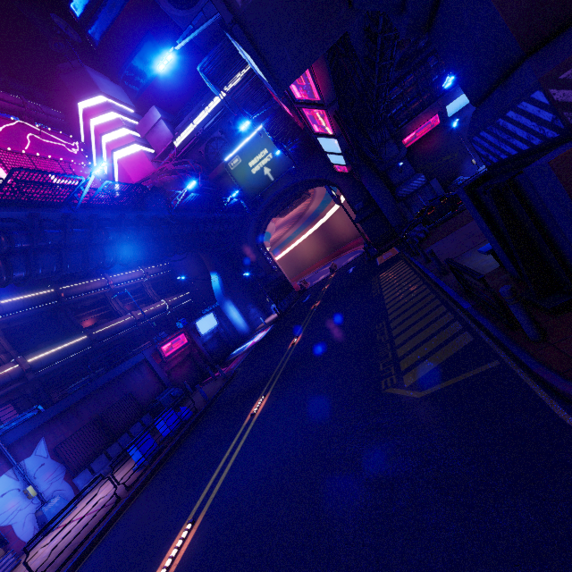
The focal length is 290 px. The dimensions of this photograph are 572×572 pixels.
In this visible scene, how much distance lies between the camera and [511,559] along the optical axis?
2852 mm

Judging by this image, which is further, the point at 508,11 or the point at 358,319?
the point at 358,319

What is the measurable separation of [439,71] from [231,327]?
1280 inches

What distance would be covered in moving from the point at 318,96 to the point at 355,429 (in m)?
12.1

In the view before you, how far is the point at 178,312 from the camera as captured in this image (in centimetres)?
3591

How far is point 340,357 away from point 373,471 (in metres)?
5.54

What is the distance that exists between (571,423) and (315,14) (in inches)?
321

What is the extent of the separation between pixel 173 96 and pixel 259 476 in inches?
2057

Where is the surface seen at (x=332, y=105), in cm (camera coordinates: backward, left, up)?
(-1259, -203, 793)

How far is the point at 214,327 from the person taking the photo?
29453 mm

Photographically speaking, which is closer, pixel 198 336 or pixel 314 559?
pixel 314 559

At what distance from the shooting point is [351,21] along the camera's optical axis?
6.73 m

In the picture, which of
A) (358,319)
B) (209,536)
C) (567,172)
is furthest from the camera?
(358,319)

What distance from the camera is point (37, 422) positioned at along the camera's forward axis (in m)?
14.3

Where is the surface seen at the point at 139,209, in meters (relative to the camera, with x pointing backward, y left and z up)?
(-19.02, 9.72, 5.08)

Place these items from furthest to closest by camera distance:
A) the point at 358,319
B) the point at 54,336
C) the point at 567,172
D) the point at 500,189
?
the point at 54,336 → the point at 358,319 → the point at 500,189 → the point at 567,172

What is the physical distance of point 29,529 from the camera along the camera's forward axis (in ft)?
40.8

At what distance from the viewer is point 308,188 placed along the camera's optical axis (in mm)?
37250

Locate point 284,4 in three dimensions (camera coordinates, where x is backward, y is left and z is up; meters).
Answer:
(-5.12, 0.02, 5.05)

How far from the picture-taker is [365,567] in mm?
3619

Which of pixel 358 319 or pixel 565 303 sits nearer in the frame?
pixel 565 303

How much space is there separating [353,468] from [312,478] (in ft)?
3.12

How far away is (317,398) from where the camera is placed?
8.56 metres
